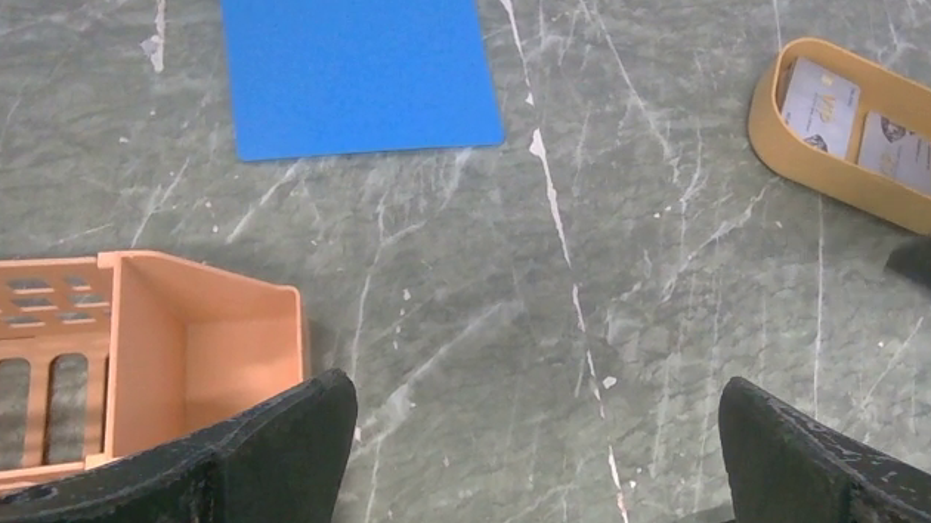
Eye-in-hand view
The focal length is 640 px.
**Determine the left-right offset of the orange tray at <209, 325> from the fingertips. Answer in cm.**
left 17.9 cm

**Distance from the jaw tips to the orange tray at <209, 325> along the approach axis? Answer in cm.**
12.1 cm

